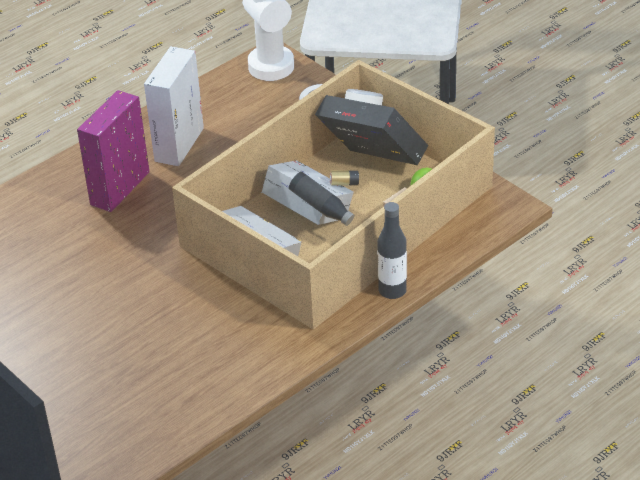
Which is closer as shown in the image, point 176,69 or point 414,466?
point 176,69

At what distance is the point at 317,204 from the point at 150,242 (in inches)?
15.52

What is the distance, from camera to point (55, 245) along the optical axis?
3.610 meters

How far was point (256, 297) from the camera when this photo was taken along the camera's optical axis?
11.358 ft

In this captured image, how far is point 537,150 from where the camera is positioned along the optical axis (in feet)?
16.117

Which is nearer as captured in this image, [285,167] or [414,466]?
[285,167]

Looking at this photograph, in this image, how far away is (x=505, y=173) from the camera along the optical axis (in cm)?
483.8

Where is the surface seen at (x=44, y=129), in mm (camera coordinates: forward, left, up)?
(5084, 858, 344)

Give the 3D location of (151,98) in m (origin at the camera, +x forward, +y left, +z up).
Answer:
(3.687, 0.381, 0.320)

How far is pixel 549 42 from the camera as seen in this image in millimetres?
5325

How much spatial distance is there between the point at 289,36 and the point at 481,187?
1.887m

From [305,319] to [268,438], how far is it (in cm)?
79.8

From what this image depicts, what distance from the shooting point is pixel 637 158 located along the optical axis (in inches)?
191.58

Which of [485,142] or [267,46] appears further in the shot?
[267,46]

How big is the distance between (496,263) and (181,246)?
1.250 metres

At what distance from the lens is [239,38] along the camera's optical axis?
5411 millimetres

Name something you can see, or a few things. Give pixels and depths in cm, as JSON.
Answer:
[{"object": "battery", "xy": [344, 178], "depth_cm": 359.3}, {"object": "box", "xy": [174, 106], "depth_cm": 369.9}]

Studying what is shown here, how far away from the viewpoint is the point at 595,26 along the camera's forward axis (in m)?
5.383
